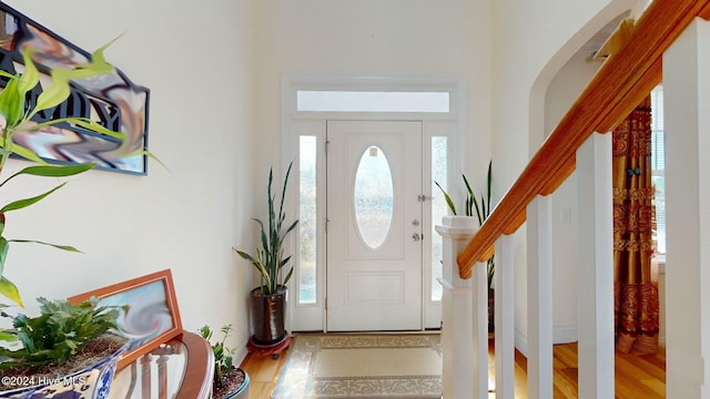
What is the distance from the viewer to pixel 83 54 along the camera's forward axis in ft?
3.22

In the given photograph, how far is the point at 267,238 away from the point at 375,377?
146 centimetres

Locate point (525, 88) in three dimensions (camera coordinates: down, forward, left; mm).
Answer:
(-874, 2320, -1335)

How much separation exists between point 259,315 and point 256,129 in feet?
5.35

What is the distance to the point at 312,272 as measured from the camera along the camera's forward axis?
2.83 metres

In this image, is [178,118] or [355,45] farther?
[355,45]

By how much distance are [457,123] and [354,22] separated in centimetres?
136

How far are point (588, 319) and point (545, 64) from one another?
2.17 m

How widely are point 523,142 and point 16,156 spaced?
2743mm

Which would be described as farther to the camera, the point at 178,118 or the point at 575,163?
the point at 178,118

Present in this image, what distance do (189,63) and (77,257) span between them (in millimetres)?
1145

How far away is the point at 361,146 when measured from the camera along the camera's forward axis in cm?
283

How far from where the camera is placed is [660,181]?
8.11 feet

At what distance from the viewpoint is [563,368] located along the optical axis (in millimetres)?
2133

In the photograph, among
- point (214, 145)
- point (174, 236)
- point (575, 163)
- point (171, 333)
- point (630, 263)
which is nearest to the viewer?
point (575, 163)

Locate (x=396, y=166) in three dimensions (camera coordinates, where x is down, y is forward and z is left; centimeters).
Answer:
(-31, 283, -40)

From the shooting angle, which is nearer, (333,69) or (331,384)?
(331,384)

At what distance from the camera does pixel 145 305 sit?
3.59ft

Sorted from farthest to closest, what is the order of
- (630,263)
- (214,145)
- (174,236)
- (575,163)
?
1. (630,263)
2. (214,145)
3. (174,236)
4. (575,163)

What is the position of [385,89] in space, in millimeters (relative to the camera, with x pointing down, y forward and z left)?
(-1053, 2822, -291)

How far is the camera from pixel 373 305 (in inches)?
111

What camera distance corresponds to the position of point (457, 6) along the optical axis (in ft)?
9.20

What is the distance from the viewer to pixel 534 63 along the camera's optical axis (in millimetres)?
2221
